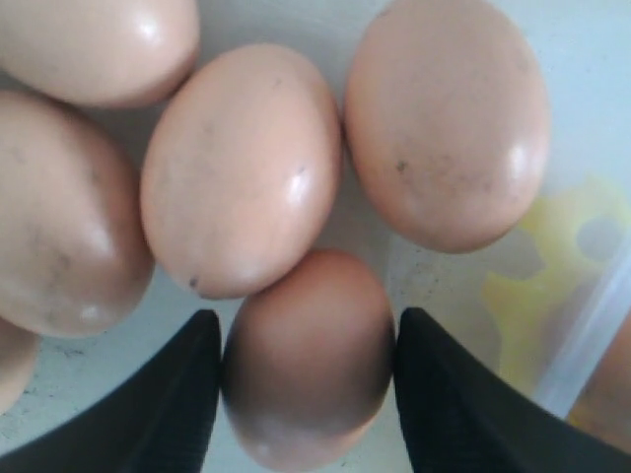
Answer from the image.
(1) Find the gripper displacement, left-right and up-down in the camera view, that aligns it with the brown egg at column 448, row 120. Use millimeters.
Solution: 26mm right, then 57mm up
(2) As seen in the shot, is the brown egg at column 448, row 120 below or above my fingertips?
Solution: above
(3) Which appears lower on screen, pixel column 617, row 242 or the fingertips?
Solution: the fingertips
